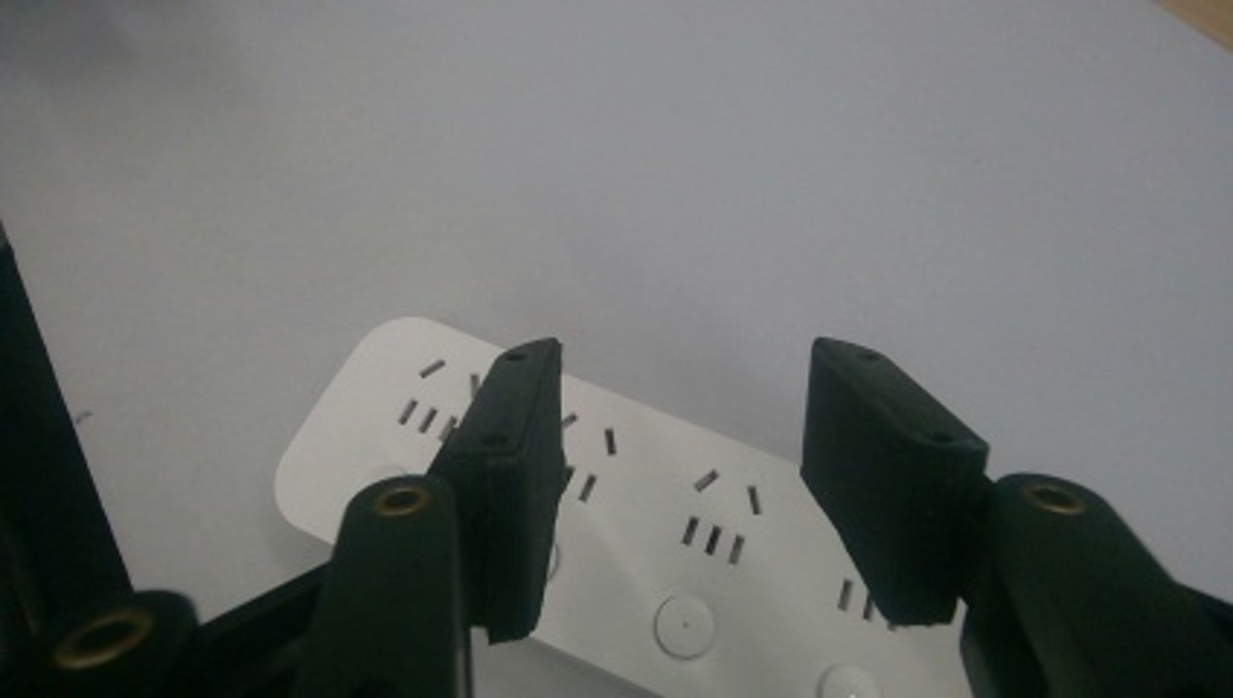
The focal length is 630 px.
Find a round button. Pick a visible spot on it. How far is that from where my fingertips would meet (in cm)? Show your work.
Where the fingertips would meet: at (665, 385), depth ≈ 11.2 cm
Round button: at (681, 618), depth ≈ 15.6 cm
Forward = object depth - fingertip depth = 15.6 - 11.2 = 4.4 cm
Right of the fingertips ≈ 0.8 cm
Down from the fingertips ≈ 6.0 cm
Total distance = sqrt(forward^2 + right^2 + down^2) = sqrt(4.4^2 + 0.8^2 + 6.0^2) = 7.5 cm
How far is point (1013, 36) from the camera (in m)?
0.314
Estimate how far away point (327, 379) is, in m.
0.215
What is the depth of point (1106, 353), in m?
0.233
